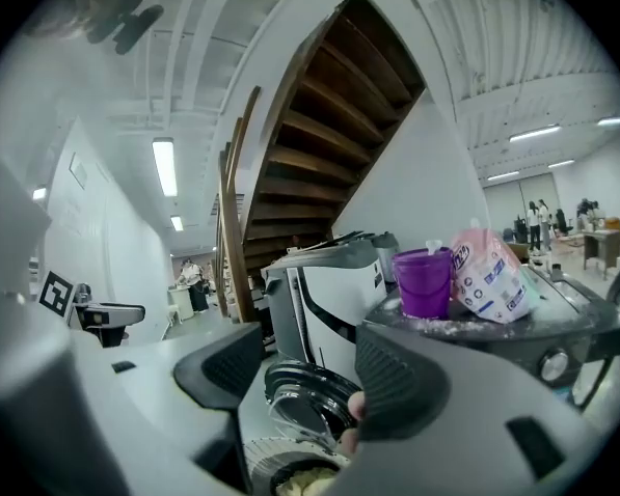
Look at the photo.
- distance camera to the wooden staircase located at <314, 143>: 1.12 meters
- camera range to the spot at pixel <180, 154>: 1.46 meters
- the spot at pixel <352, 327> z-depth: 0.63 meters
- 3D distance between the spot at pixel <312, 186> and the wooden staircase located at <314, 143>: 0.45 meters
